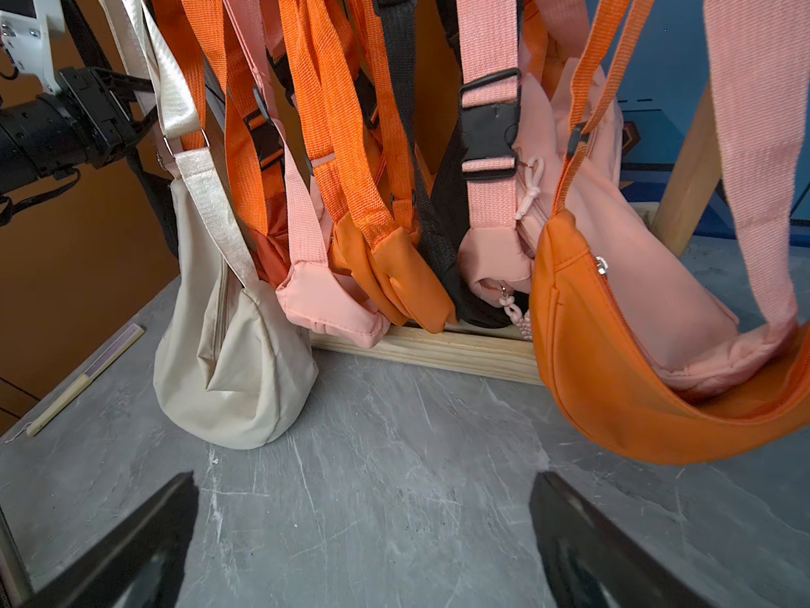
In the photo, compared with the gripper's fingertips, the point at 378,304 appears higher.
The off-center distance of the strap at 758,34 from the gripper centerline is 0.174 meters to the right.
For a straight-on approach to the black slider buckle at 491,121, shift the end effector 0.087 meters to the right and 0.084 meters up.
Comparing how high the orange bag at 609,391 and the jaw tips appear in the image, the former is higher.
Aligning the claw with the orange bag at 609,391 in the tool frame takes 0.144 meters to the right and 0.049 meters down.
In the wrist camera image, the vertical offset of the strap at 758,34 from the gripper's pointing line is 0.117 meters up.
